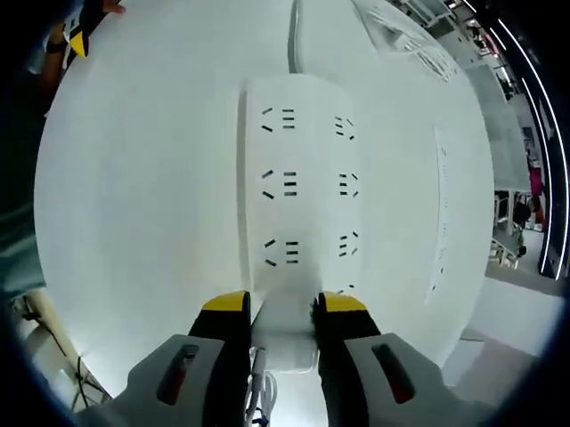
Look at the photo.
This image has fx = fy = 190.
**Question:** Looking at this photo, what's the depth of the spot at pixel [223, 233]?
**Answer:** About 0.139 metres

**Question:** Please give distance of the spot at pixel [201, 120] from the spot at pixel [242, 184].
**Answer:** About 0.064 metres

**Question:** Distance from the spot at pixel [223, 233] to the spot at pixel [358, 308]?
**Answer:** About 0.107 metres

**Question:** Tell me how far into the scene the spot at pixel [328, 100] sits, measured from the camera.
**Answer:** About 0.124 metres

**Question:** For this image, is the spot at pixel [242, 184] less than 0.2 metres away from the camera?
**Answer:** Yes

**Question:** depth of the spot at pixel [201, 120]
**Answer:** About 0.127 metres

